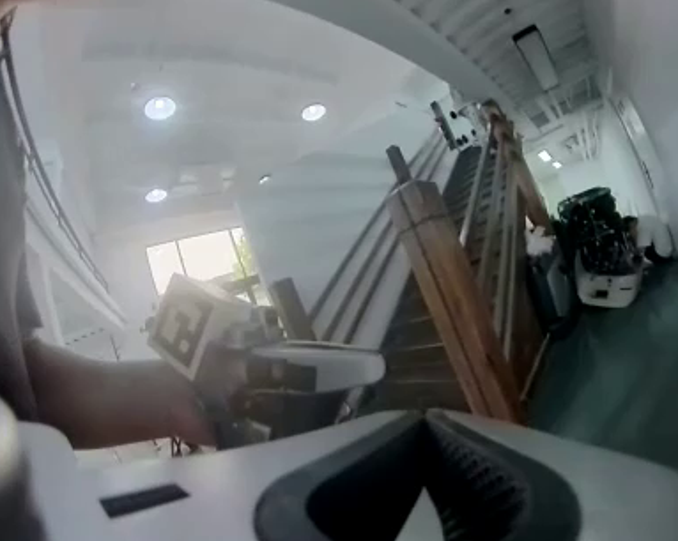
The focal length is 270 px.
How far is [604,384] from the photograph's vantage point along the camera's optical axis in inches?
35.38

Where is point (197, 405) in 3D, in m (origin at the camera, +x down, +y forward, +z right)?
(0.099, 0.191, -0.112)

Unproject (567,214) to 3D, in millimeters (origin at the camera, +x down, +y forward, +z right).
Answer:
(-618, 2068, 2306)

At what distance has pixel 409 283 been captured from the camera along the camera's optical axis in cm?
270.4

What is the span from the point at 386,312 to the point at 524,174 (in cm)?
197.1

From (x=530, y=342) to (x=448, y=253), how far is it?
1163 mm

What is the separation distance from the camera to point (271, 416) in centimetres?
20.0

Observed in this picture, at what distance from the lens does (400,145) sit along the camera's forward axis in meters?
3.681

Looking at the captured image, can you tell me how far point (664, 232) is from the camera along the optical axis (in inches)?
56.44

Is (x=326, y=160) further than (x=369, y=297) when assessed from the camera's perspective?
Yes

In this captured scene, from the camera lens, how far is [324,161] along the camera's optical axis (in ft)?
9.131

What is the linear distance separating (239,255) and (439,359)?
25.207 ft

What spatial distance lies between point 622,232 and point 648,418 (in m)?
2.229

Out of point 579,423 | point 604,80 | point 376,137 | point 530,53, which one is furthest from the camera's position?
point 376,137

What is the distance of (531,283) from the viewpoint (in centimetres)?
165.6

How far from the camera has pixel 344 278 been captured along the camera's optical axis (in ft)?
7.952

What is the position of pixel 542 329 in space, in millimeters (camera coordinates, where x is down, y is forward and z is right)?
(462, 1603, 1515)

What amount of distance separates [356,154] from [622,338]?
10.484 feet

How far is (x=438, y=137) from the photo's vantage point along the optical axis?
448.7 cm

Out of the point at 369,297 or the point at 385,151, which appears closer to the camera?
the point at 369,297

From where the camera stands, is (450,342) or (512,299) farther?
(512,299)

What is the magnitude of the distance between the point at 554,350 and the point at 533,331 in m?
0.289

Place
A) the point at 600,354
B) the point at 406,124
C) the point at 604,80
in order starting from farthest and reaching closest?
the point at 406,124, the point at 604,80, the point at 600,354
